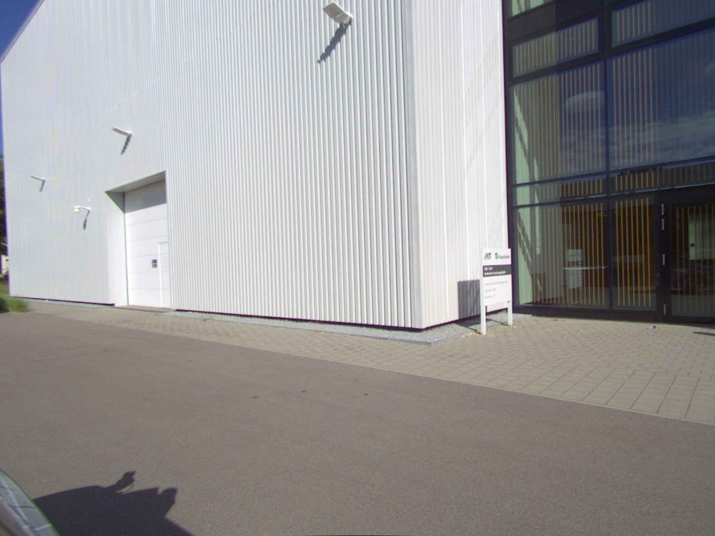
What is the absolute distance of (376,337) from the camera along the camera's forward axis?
310 inches

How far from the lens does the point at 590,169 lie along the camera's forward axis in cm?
937

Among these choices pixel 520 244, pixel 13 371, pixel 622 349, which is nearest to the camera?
pixel 622 349

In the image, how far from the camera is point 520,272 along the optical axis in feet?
34.4

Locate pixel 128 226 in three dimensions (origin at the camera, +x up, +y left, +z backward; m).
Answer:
(1.60, 8.93, -17.49)

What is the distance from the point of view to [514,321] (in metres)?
8.71

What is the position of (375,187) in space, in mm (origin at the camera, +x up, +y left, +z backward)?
(1471, -337, -8387)

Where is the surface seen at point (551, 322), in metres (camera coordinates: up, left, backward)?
(-1.09, -3.95, -9.06)

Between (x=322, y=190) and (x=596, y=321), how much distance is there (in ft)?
20.3

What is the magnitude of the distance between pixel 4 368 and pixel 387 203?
6.86 meters

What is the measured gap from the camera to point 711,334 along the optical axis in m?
7.20

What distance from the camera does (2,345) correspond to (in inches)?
379

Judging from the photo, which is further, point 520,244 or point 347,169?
point 520,244

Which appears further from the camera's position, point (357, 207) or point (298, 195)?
point (298, 195)

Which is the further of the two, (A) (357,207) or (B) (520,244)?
(B) (520,244)

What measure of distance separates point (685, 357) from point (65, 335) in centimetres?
1199

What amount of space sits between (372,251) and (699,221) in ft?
20.0

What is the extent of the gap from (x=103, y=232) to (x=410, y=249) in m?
14.6

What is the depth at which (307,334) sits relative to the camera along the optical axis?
8.66m

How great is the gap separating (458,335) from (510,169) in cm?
478

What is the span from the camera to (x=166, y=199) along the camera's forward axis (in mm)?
15324

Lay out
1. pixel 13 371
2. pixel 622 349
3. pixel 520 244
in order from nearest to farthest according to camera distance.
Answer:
pixel 622 349 < pixel 13 371 < pixel 520 244

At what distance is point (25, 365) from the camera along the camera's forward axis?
7.32m
